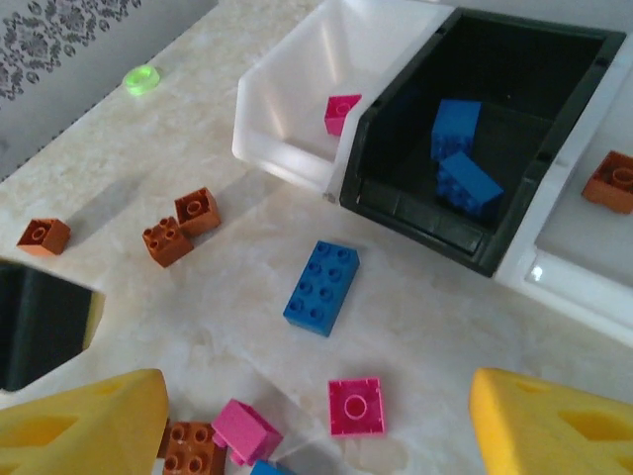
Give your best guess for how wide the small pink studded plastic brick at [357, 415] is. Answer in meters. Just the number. 0.031
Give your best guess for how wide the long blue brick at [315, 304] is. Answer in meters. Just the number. 0.035
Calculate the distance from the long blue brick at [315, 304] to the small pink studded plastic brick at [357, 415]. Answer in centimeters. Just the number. 7.7
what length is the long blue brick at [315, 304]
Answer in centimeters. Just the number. 6.3
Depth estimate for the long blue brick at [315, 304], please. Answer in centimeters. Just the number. 26.9
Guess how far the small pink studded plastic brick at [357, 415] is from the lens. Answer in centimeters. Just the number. 22.5
